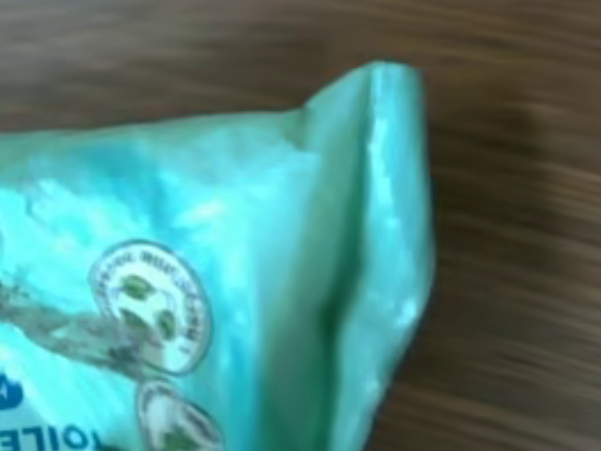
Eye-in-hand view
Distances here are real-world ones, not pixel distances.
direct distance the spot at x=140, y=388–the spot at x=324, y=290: 0.9 inches
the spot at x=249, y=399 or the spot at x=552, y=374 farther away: the spot at x=552, y=374
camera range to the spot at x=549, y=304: 3.7 inches
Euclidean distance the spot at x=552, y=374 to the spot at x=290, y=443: 1.5 inches
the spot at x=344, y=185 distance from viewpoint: 2.8 inches
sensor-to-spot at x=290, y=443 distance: 3.0 inches
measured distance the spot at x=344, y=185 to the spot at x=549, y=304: 1.4 inches
